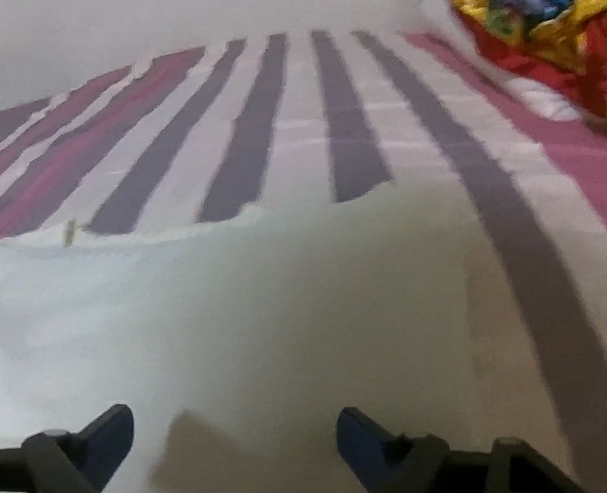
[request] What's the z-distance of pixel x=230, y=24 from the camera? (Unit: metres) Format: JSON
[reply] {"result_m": 1.022}
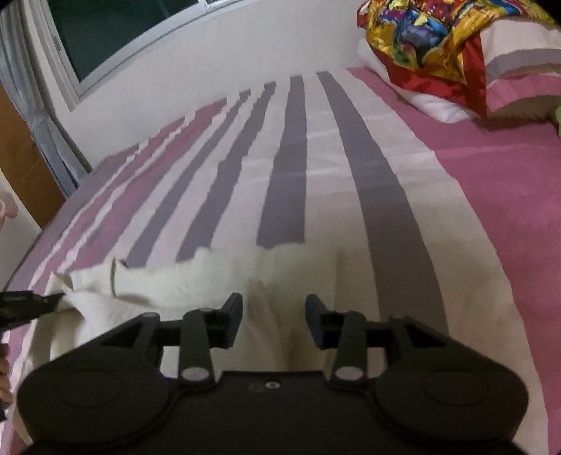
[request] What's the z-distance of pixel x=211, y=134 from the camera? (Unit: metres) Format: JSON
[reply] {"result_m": 0.628}
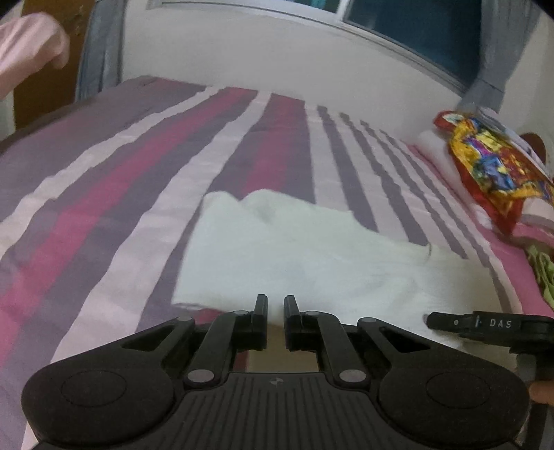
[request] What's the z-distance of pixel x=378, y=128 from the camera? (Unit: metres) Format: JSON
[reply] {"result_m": 1.066}
